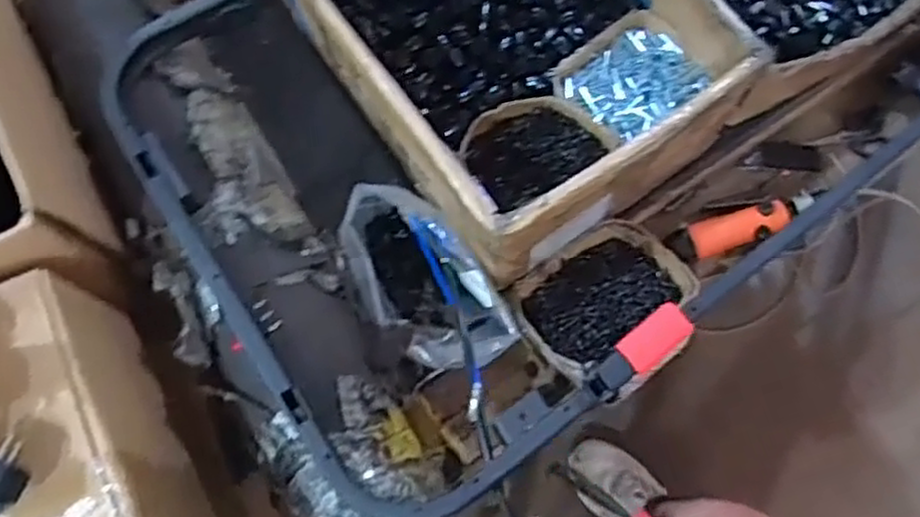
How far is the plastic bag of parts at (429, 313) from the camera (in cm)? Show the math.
Opposite edges: (351, 189), (493, 362)
Actual size ≈ 22.4 cm
Apparent size = √((493 - 351)² + (362 - 189)²) = 224 px
Focal length ≈ 750 px
Depth = focal length · actual size / apparent size = 750 · 22.4 / 224 = 75.0 cm
